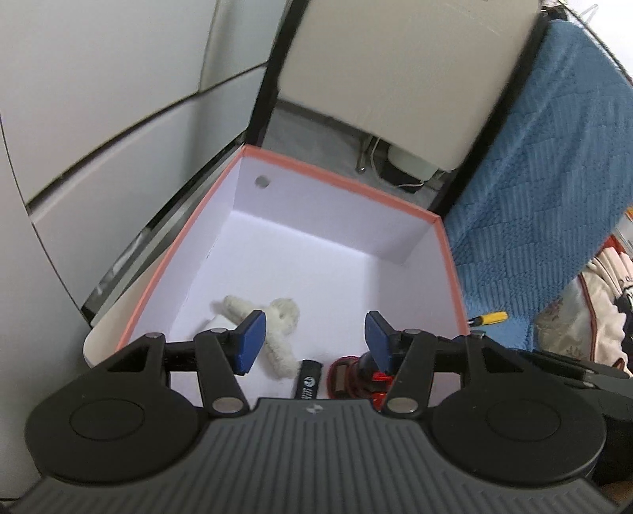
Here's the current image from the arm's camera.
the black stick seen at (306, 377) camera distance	0.306 m
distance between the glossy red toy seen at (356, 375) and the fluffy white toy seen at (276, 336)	0.093 m
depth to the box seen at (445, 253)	0.375 m
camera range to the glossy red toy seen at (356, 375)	0.287 m
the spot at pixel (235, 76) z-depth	0.564 m
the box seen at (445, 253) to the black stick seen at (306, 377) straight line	0.239 m
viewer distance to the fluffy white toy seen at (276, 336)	0.302 m
